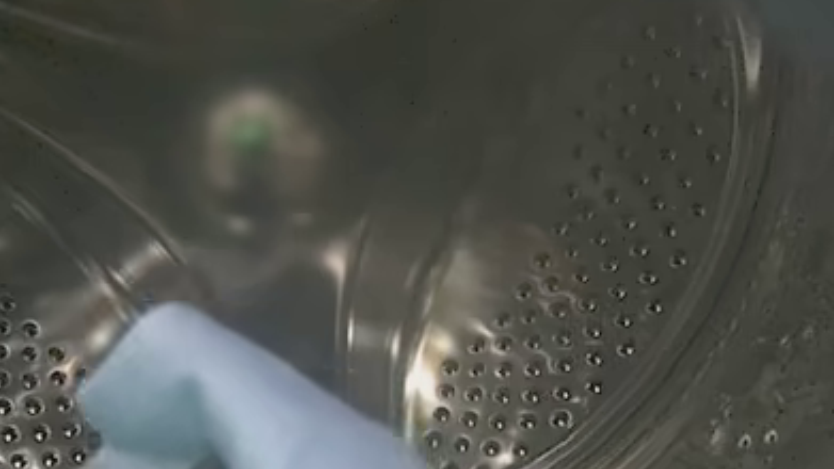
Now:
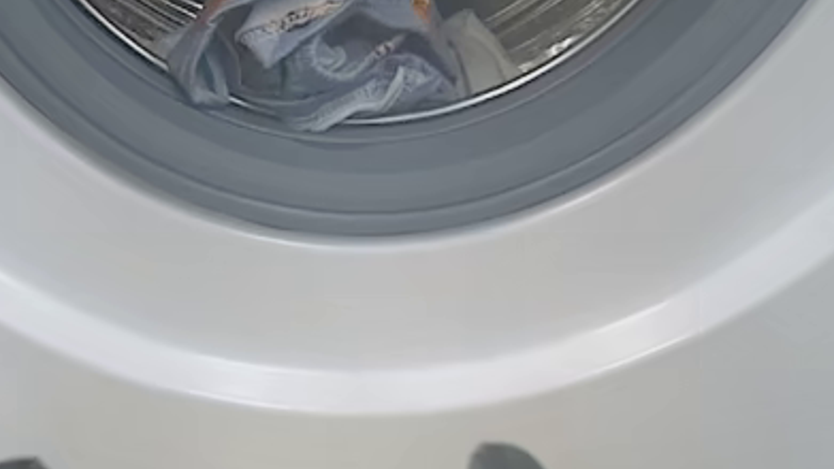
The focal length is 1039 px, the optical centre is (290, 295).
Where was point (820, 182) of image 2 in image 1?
out of view
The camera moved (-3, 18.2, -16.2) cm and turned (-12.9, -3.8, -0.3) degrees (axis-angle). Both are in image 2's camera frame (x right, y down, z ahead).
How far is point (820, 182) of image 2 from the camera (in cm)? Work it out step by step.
Match in image 1: out of view, so can't triangulate
Depth ≈ 37.6 cm
